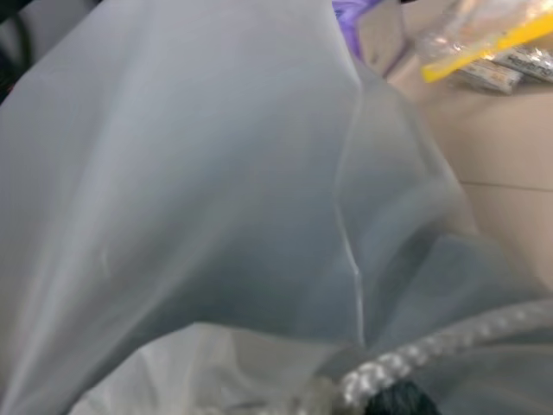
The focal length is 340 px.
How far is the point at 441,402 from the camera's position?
85 mm

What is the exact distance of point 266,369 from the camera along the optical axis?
8.7cm

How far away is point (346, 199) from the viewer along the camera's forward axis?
170mm

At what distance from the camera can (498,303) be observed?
0.317ft

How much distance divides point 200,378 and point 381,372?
1.75 inches

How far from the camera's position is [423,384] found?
0.083m

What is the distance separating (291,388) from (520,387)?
0.058 meters

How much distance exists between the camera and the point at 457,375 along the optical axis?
0.090m

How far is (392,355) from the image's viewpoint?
89mm

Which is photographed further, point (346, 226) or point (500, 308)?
point (346, 226)

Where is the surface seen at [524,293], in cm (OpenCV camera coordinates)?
(8.2, 2.8, 11.0)

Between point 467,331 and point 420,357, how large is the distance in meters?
0.018

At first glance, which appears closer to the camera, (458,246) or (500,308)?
(500,308)

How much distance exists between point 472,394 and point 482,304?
0.96 inches

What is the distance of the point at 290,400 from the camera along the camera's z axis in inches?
3.08

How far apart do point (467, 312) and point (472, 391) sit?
0.020m

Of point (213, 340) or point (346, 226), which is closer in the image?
point (213, 340)

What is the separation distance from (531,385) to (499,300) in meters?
0.023

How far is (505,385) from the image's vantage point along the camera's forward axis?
0.086 meters

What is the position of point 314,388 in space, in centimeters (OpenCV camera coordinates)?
(1.0, 4.3, 8.1)

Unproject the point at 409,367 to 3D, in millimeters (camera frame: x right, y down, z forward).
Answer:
(34, 40, 85)
